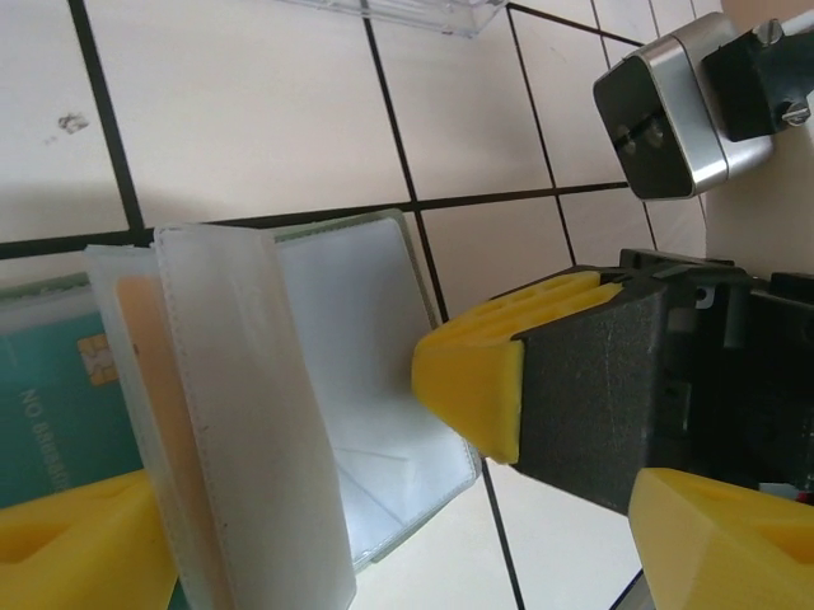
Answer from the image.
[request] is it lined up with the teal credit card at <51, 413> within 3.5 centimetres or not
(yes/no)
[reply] no
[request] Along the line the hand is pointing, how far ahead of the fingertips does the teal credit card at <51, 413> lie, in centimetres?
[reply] 1.4 centimetres
